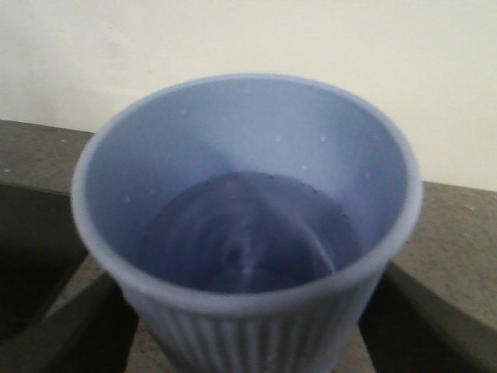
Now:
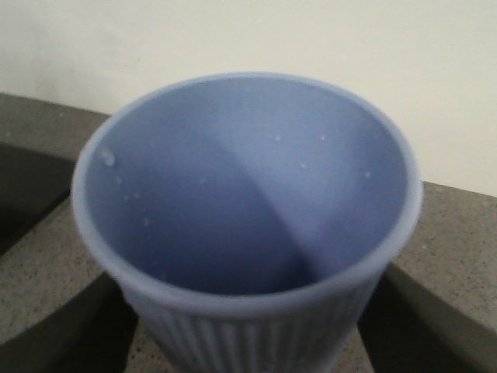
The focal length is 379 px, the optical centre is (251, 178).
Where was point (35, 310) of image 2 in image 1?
out of view
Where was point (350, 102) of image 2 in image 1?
moved
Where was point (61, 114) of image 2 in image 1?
[63, 139]
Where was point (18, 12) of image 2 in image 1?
[4, 28]
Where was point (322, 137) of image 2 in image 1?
moved
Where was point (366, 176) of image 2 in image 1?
moved
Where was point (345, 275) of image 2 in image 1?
on the gripper
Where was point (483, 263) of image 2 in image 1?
out of view
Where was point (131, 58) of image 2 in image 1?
[141, 71]
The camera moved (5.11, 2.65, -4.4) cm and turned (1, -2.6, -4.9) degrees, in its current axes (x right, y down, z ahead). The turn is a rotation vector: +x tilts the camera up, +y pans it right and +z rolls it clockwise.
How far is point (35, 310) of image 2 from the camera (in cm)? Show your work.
Same point in image 1: out of view, so can't triangulate
Depth by eye ≈ 24.9 cm
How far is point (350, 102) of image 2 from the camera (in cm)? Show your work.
Same point in image 1: it moved, so can't triangulate
Depth by eye ≈ 10.9 cm
